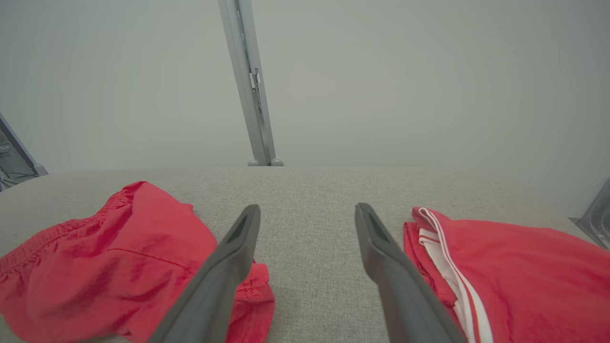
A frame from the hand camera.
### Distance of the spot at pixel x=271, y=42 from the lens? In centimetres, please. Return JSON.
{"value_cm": 58.8}

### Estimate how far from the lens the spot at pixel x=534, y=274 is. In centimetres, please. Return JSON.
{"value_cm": 19.1}

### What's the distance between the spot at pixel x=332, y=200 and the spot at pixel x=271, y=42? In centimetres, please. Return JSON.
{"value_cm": 45.9}

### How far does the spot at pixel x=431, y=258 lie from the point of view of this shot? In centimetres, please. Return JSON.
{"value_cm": 22.6}

